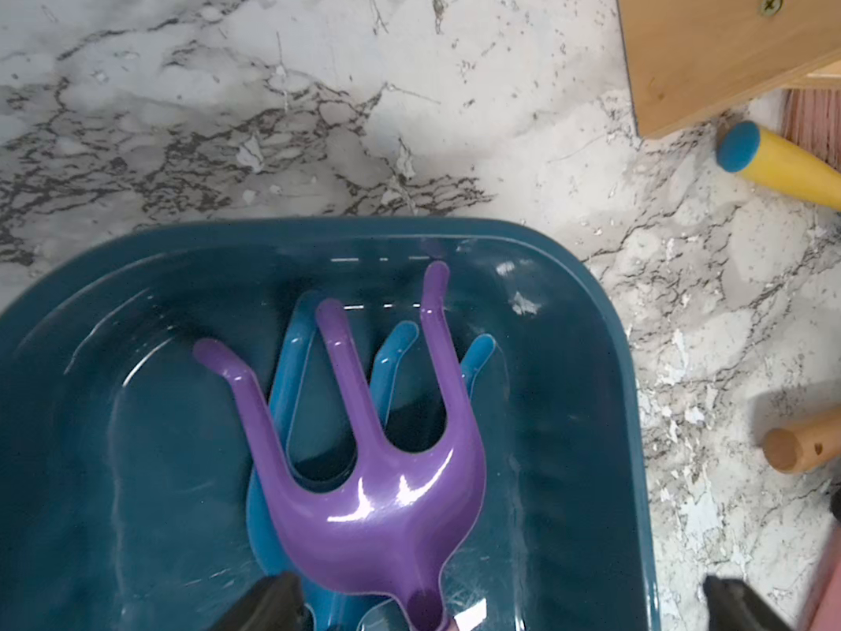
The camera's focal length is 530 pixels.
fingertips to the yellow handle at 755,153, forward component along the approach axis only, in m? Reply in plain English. Projected onto the approach axis, the distance from the fingertips to the yellow handle at 755,153 comes to 0.206 metres.
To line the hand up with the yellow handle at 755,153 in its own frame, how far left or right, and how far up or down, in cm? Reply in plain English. Aligning the claw with the yellow handle at 755,153 in the gripper's own frame takes 12.9 centimetres to the right and 3.0 centimetres up.
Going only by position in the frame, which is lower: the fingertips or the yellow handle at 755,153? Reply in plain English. The fingertips are lower in the frame.
